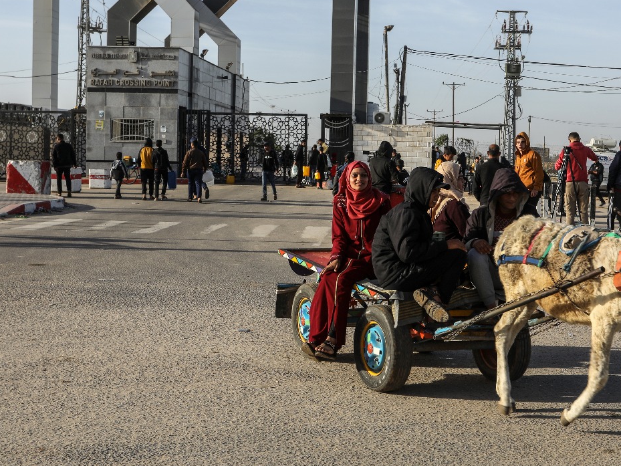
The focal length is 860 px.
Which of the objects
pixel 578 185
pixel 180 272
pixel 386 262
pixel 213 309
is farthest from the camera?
pixel 578 185

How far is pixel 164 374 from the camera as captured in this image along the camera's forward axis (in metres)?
6.41

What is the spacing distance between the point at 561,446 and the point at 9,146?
36670 mm

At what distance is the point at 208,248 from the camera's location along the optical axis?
14.4m

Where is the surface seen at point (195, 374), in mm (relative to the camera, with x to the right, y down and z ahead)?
(-842, 1039, 6422)

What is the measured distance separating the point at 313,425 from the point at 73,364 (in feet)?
7.48

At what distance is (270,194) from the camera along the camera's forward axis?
29734 mm

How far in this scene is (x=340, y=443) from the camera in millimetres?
4935

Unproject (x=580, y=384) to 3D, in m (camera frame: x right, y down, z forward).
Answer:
(2.00, 1.12, 6.33)

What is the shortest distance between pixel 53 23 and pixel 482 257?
4591 cm

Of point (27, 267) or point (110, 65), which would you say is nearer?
point (27, 267)

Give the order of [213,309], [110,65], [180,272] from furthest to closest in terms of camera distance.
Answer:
1. [110,65]
2. [180,272]
3. [213,309]

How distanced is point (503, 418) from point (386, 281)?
1205 mm

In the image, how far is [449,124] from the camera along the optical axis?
137 feet

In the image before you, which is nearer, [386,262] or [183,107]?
[386,262]

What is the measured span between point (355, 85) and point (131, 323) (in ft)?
118

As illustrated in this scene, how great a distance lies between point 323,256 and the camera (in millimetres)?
7596

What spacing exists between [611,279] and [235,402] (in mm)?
2516

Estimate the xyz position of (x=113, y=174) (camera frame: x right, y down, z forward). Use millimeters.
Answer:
(-5990, -1777, 26430)

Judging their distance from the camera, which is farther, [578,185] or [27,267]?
[578,185]

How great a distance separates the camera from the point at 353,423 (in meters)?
5.32

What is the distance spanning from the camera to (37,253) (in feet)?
43.0

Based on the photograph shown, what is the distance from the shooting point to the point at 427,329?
603cm
